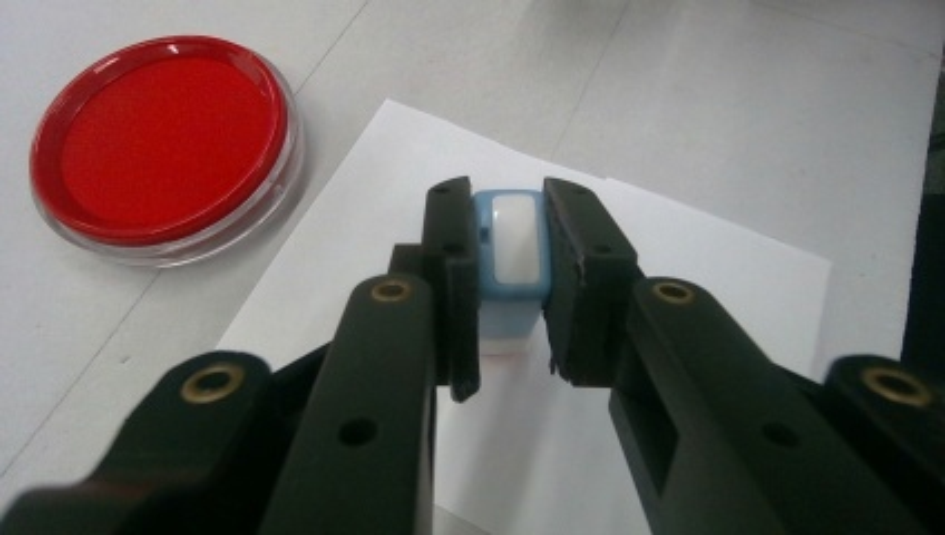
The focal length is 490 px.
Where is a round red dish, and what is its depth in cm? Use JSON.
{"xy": [159, 141], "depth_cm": 14.7}
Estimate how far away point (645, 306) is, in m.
0.07
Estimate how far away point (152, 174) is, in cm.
14.3
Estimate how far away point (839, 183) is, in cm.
15.1
